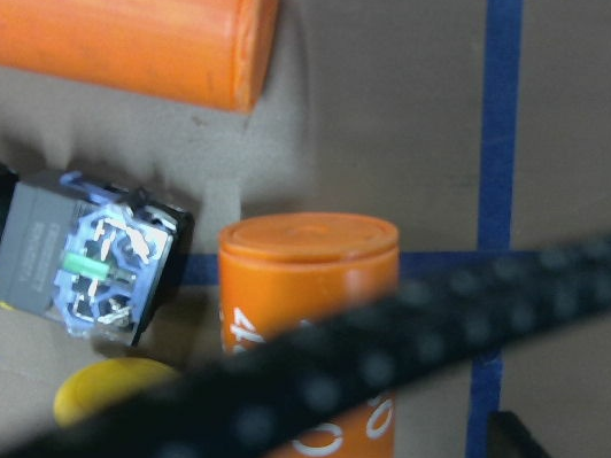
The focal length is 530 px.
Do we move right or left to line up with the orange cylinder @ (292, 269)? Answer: Left
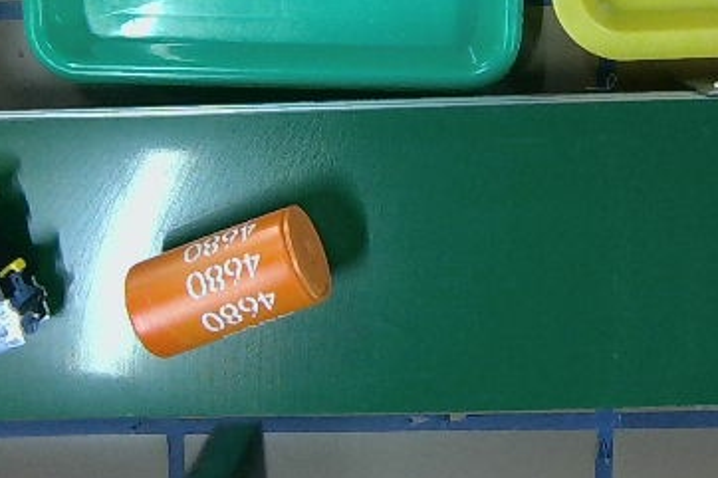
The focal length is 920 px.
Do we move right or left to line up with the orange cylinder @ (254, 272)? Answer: Left
